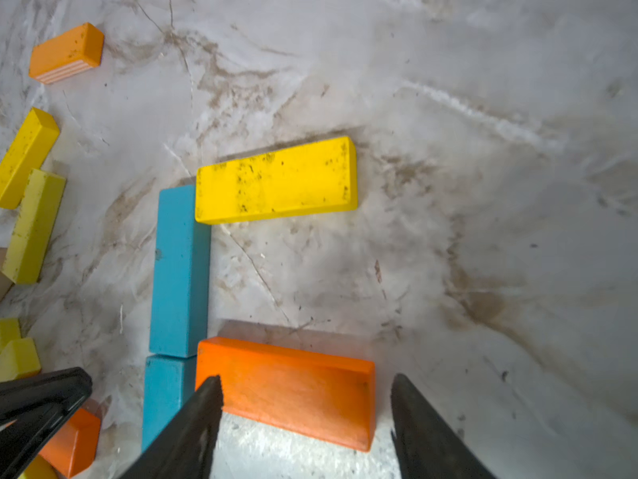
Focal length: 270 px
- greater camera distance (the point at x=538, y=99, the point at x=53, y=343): point at x=53, y=343
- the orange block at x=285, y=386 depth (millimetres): 117
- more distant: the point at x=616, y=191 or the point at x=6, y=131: point at x=6, y=131
